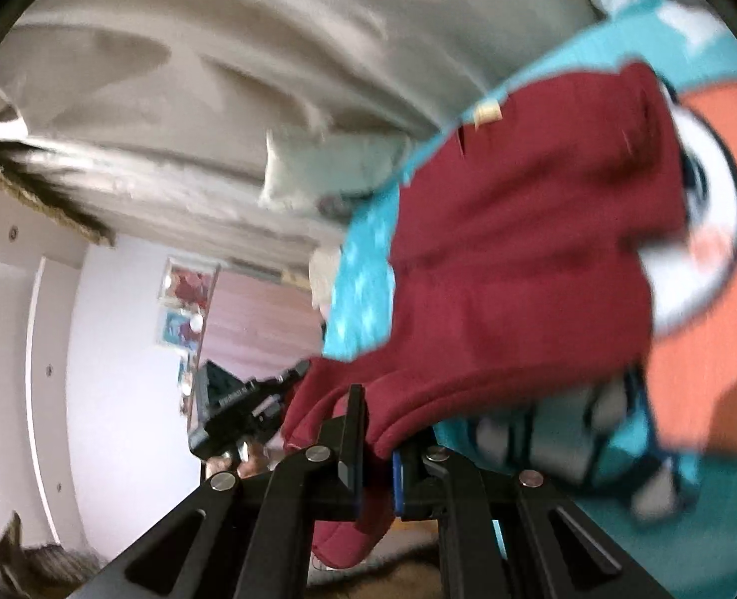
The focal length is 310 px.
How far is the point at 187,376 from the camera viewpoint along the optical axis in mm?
2294

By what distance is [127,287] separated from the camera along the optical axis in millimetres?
2189

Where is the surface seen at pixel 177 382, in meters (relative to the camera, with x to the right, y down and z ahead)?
(-1.679, 0.710, 2.243)

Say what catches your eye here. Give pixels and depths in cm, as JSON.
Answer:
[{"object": "small tan label", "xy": [488, 114], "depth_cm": 29.6}]

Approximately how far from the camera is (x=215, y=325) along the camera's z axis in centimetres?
181.2

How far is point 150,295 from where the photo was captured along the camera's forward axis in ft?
7.45

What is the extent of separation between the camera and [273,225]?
1042 millimetres

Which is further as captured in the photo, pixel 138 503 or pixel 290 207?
pixel 138 503

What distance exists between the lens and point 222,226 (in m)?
1.47

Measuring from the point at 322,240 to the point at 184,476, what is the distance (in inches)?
100.52

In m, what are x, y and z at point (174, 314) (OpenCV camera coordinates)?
(-1.722, 0.116, 2.340)

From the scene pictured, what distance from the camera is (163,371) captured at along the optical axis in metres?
2.22

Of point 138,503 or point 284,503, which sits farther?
point 138,503

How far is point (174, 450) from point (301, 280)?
1.97 meters

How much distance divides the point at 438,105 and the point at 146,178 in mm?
888

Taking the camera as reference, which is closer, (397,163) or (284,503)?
(284,503)

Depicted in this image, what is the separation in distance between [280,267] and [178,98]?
1.49 m

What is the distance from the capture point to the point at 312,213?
27.08 inches
